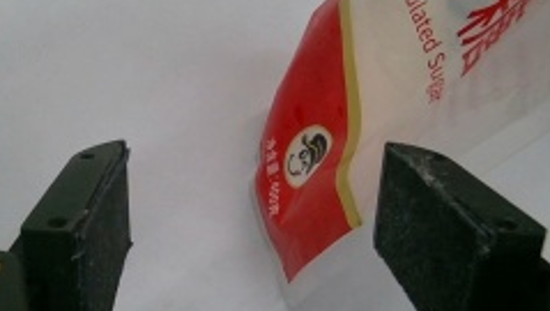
Depth reading at the surface at column 357, row 169?
155 millimeters
Please determine how far apart the surface at column 139, row 224 and the surface at column 83, row 180 are.
92 millimeters
Going by depth from the camera, is the surface at column 19, row 155 the nearer one relative to the surface at column 525, row 107? True or false?
false
distance camera the surface at column 116, row 266
93 millimeters
Is the surface at column 139, row 224 or is the surface at column 83, row 180 the farther one from the camera?
the surface at column 139, row 224
